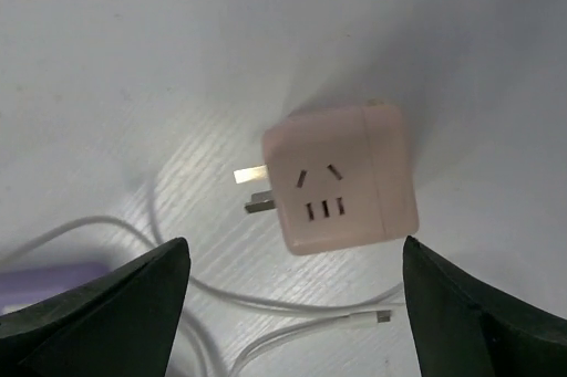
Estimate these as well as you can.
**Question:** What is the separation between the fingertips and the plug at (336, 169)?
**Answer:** 4.2 centimeters

